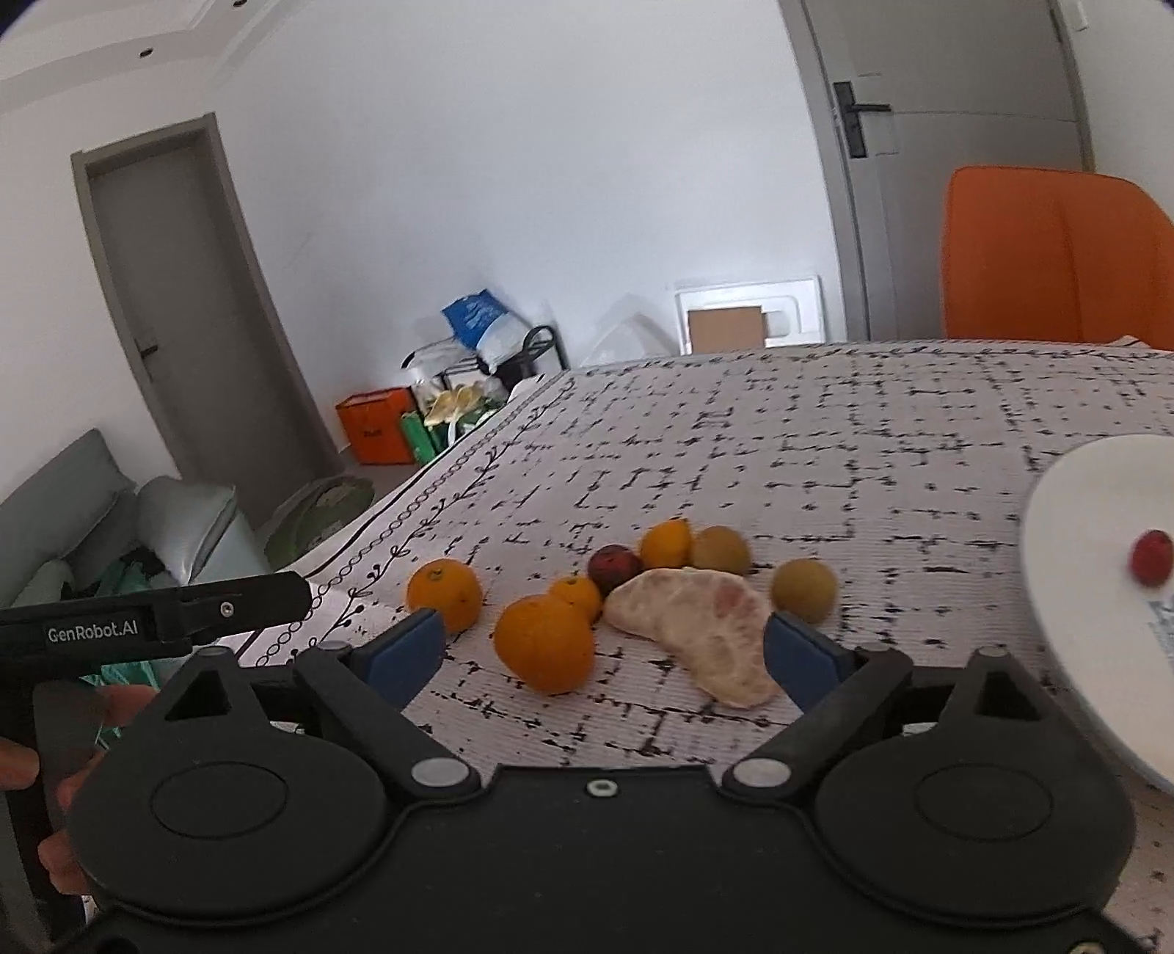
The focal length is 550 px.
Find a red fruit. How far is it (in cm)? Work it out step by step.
Location: (613, 564)
Edge pixels: (591, 580), (634, 552)
Size in the image = sqrt((634 - 591)^2 + (580 - 552)^2) = 51 px
True size: about 2.3 cm
Distance = focal length * true size / size in the image = 550 * 2.3 / 51 = 24.8 cm
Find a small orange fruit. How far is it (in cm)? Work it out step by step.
Location: (446, 588)
Edge pixels: (414, 572), (479, 614)
Size in the image = sqrt((479 - 414)^2 + (614 - 572)^2) = 77 px
True size: about 3.8 cm
Distance = focal length * true size / size in the image = 550 * 3.8 / 77 = 27.1 cm
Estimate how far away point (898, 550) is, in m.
0.224
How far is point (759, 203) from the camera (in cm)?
143.0
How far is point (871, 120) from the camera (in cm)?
114.6
